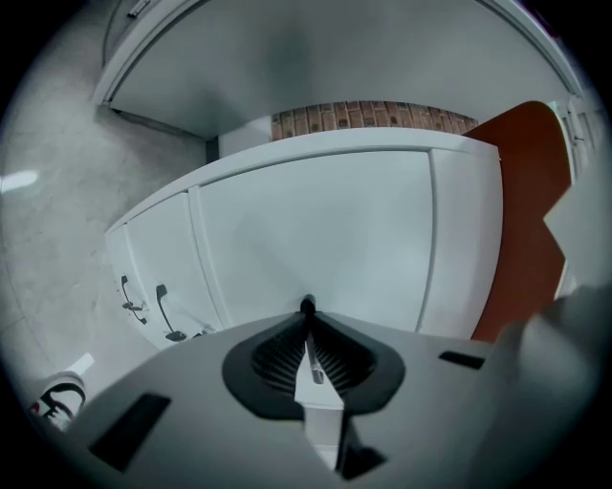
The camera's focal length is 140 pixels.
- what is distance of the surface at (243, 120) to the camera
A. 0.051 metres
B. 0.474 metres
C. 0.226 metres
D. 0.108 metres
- B. 0.474 metres
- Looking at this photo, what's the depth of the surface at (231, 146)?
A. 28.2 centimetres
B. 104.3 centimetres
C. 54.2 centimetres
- C. 54.2 centimetres
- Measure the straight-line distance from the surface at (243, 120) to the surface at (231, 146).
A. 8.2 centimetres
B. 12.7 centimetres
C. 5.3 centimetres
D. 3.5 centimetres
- B. 12.7 centimetres
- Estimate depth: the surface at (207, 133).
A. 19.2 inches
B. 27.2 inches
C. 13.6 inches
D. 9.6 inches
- A. 19.2 inches
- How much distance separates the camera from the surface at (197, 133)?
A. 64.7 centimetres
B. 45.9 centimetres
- B. 45.9 centimetres
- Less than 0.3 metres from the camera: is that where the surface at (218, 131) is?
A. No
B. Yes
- A. No
